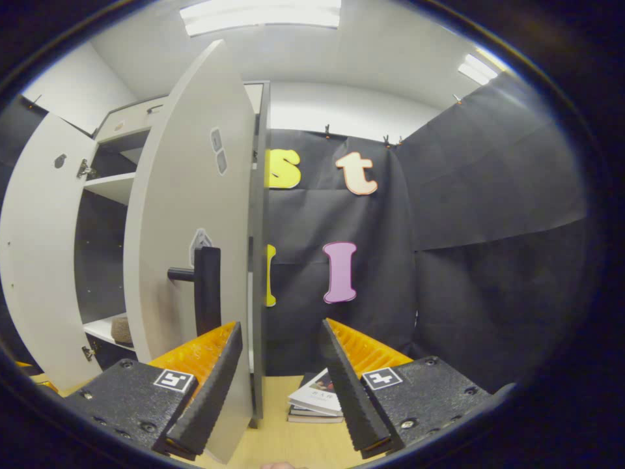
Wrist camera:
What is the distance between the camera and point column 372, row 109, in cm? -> 114.1 cm
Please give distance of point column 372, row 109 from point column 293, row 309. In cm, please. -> 144.4 cm
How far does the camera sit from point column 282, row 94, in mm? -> 1070 mm
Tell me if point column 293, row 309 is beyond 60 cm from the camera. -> Yes
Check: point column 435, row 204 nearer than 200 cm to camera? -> Yes
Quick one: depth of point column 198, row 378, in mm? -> 64 mm
